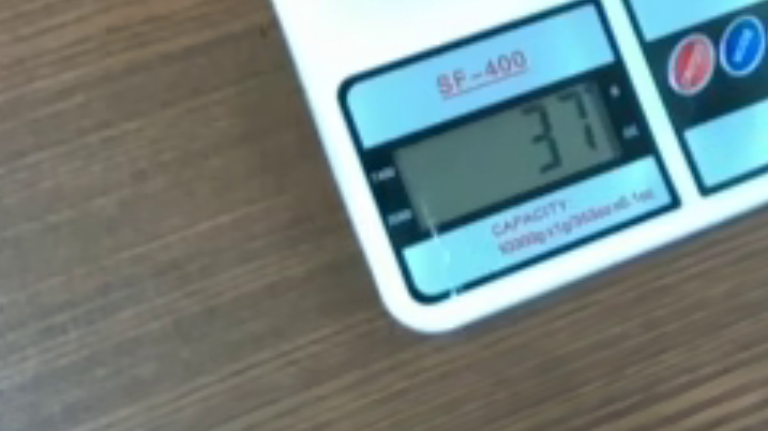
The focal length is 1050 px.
Would the left arm have the shorter reach to the display, if arms stood at the photo's left and right edges? Answer: No
Which way should the camera pan to bring the display to the middle of the frame: right or left? Answer: Right
For a person standing where the camera is and facing the same way, which hand, left or right, is nearer to the scale at x=586, y=88? Answer: Right
If air were blown at the scale at x=586, y=88 from the photo's middle outward, which way would the scale at x=586, y=88 be pushed, left or right? Answer: Right
